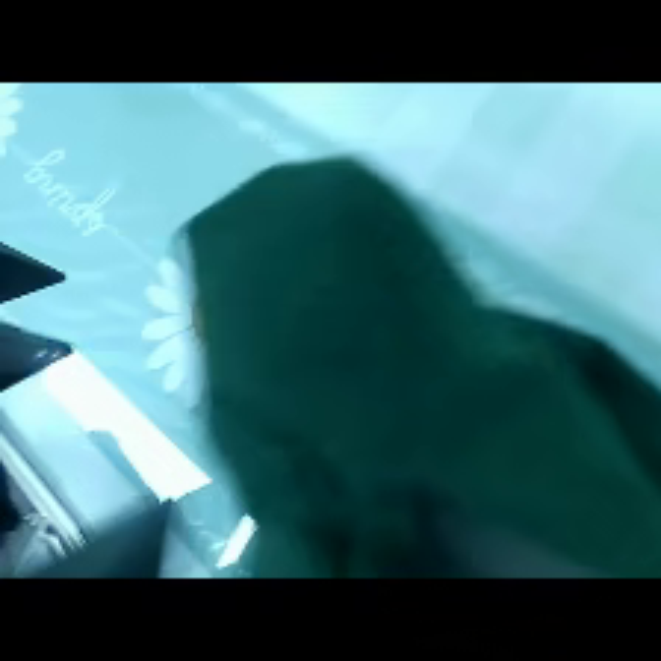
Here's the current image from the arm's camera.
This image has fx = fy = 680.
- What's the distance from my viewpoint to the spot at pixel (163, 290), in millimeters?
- 467 millimeters
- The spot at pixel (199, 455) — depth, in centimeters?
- 45.0 centimeters
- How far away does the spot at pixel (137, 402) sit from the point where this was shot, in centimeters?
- 48.0 centimeters
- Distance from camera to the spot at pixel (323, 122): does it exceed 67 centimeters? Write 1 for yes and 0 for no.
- 0
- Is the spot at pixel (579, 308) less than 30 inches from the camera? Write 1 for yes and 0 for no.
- 1
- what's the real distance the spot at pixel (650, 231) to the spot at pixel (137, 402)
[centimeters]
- 33.3 centimeters
